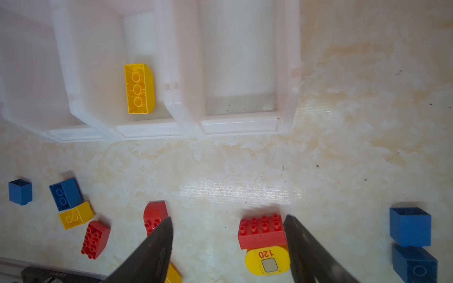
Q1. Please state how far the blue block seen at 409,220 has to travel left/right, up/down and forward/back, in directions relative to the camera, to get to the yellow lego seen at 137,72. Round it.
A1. 0.35 m left / 0.18 m up / 0.03 m forward

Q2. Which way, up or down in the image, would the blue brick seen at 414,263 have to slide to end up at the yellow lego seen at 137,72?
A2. Up

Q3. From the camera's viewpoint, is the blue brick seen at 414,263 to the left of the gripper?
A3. No

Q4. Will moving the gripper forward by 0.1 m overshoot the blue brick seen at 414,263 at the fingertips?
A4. Yes

